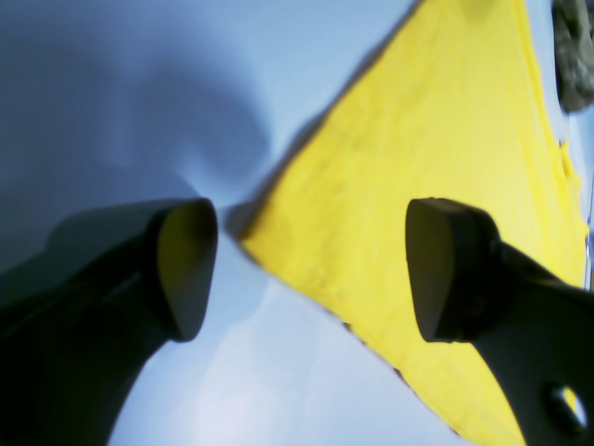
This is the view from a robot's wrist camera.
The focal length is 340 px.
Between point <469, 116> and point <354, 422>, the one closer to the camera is point <354, 422>.
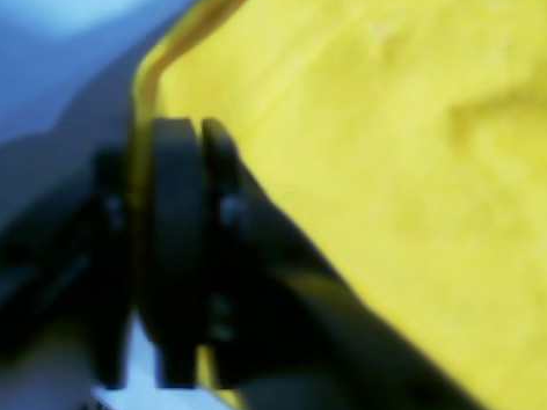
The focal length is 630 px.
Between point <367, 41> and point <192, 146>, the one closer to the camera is point <192, 146>.
